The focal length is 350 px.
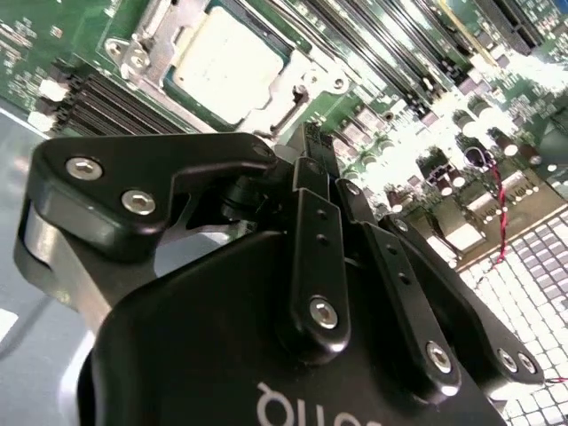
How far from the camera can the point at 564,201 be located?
17.2cm

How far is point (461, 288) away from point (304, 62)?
0.386 feet

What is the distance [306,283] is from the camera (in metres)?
0.073

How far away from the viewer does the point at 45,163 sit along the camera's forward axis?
7.0 cm

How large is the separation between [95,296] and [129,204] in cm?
1.9

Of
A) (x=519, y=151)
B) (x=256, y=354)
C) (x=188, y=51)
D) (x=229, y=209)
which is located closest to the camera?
(x=256, y=354)

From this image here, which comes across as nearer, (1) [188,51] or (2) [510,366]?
(2) [510,366]

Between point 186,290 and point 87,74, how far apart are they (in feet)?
0.508

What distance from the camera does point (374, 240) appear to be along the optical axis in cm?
10.3

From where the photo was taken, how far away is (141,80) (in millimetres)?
174

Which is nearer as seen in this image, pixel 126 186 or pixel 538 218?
pixel 126 186

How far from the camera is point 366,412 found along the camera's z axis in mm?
63

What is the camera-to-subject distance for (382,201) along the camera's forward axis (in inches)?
8.62

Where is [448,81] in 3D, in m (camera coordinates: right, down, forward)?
(0.078, -0.061, 0.164)

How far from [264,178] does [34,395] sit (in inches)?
4.35

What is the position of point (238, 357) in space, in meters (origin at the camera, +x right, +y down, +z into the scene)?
(-0.008, 0.025, 0.061)

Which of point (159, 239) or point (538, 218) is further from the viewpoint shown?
point (538, 218)

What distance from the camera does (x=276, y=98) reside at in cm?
17.5

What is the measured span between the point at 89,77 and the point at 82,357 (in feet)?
0.428

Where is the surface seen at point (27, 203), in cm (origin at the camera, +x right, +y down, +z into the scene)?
(-5.4, -0.2, 7.4)

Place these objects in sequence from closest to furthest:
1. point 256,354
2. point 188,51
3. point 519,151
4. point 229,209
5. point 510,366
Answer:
1. point 256,354
2. point 510,366
3. point 229,209
4. point 188,51
5. point 519,151

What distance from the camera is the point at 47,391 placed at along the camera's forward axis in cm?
12.5

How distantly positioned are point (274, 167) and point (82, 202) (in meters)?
0.065
